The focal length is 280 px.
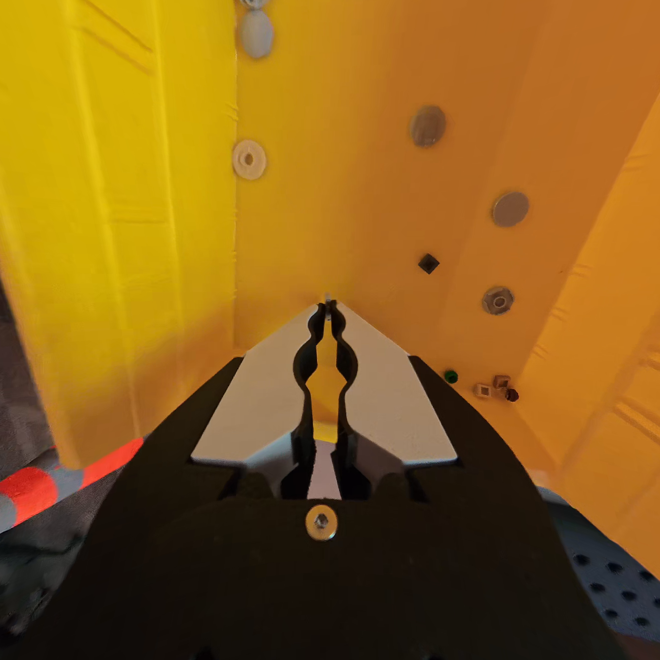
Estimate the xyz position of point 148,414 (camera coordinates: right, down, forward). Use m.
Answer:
(-0.082, 0.038, 0.125)

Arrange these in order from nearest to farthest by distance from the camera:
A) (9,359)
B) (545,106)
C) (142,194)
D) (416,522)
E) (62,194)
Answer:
(416,522)
(62,194)
(142,194)
(545,106)
(9,359)

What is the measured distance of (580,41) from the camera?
0.112 metres

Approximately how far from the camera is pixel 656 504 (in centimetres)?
9.9

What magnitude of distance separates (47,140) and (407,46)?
0.452ft

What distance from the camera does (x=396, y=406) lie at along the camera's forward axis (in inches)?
3.05

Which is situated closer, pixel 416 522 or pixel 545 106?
pixel 416 522

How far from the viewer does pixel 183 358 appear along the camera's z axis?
0.139 m

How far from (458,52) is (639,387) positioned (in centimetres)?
15.6

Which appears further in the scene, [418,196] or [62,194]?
[418,196]

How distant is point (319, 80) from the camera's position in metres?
0.128

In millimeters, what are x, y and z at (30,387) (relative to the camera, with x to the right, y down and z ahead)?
(-1299, 251, 1201)

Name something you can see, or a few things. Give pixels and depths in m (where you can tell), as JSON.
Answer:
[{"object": "yellow bin", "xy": [321, 178], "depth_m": 0.143}, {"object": "green stud", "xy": [450, 376]}]

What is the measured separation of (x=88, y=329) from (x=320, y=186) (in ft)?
0.387

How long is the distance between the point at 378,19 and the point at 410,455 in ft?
0.555

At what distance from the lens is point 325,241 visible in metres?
0.155

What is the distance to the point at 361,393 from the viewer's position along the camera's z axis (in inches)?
3.22

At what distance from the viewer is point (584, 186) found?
0.427 ft
